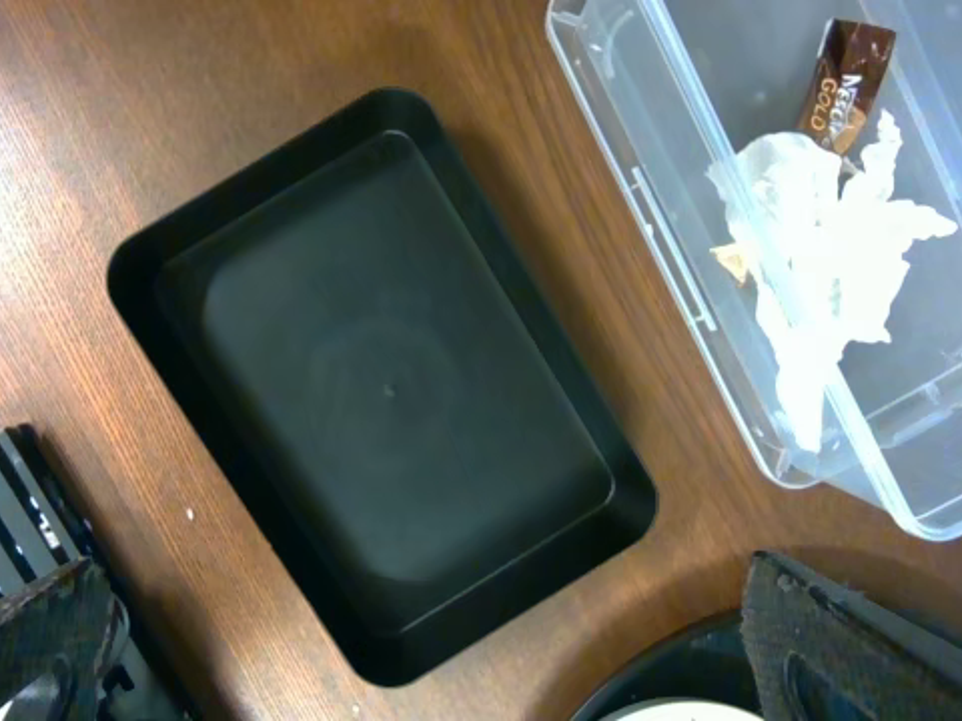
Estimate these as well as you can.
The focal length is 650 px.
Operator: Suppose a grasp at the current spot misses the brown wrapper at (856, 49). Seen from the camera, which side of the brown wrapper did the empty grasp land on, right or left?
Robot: Left
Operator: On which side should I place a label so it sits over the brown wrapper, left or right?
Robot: Right
